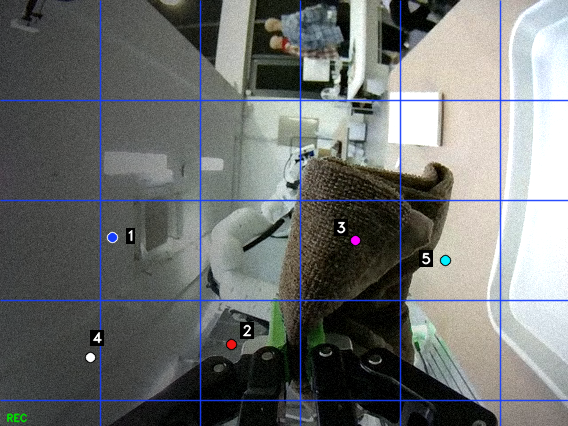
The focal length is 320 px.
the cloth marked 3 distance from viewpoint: 0.4 ft.
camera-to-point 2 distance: 15.2 ft.
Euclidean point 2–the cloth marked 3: 16.3 ft.
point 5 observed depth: 1.7 ft.
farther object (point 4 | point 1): Point 1.
